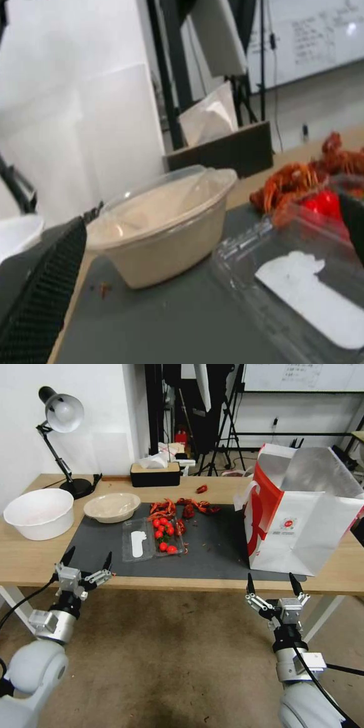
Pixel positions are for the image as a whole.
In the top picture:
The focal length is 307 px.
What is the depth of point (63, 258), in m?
0.099
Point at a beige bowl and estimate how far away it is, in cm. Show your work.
Location: (167, 229)
Edge pixels: (108, 258), (230, 193)
Size in the image = sqrt((230 - 108)**2 + (258 - 193)**2) = 138 px
Physical size ~ 15.0 cm
Distance from the camera = focal length * physical size / size in the image = 307 * 15.0 / 138 = 33.4 cm
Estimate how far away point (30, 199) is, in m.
0.552
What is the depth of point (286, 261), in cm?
31.5
